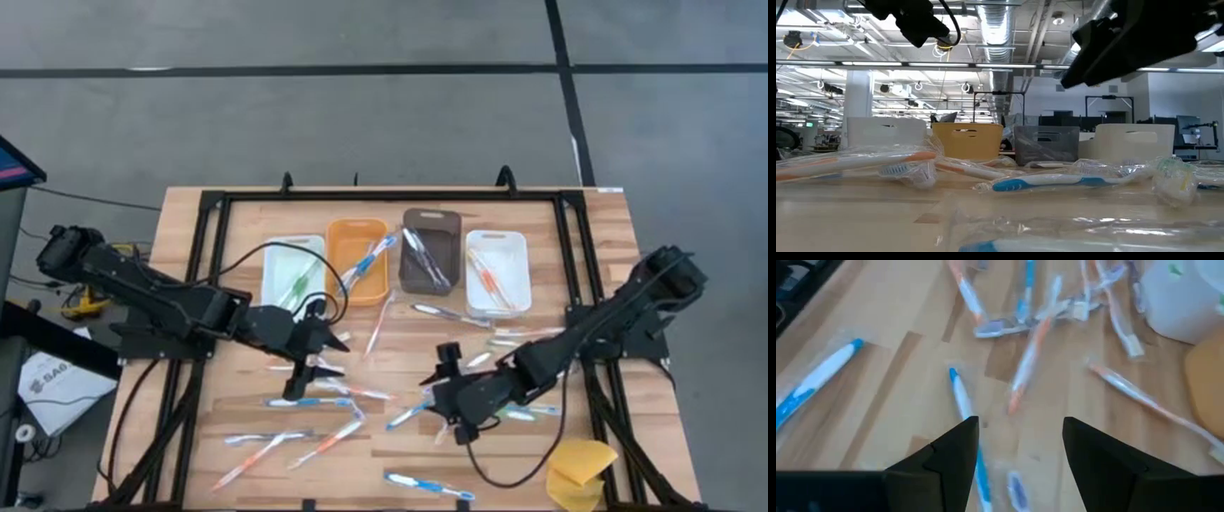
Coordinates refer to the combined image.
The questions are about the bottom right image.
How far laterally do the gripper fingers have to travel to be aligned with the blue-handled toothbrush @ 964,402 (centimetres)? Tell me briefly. Probably 4.3 cm left.
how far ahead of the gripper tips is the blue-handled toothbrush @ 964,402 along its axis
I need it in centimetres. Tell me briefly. 8.9 cm forward.
